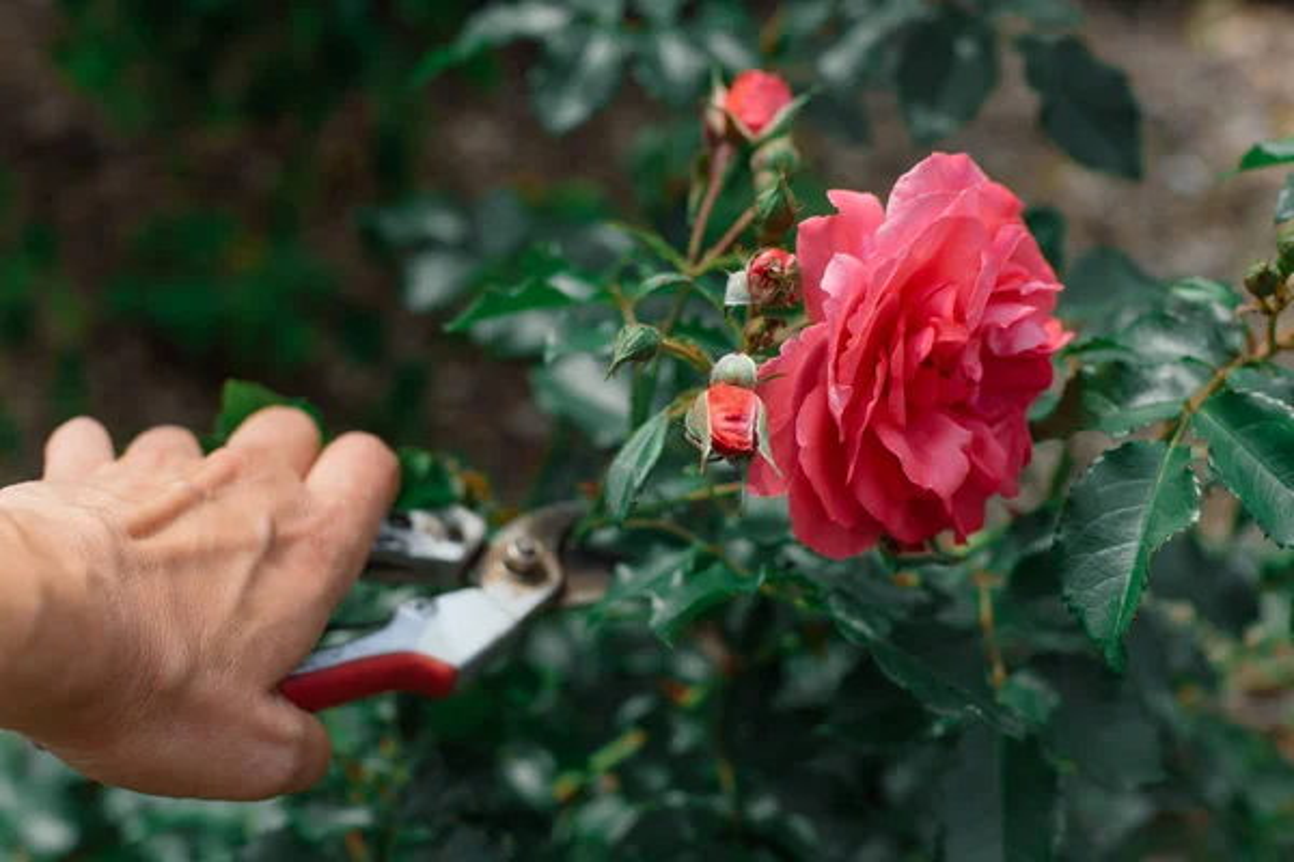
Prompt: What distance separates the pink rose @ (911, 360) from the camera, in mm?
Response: About 495 mm.

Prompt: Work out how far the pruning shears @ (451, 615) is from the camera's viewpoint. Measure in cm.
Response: About 59.2 cm.

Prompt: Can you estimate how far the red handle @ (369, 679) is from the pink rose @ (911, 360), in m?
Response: About 0.181 m.

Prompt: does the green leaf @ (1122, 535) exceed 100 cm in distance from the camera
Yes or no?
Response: No.

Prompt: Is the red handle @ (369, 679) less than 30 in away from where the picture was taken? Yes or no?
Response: Yes.

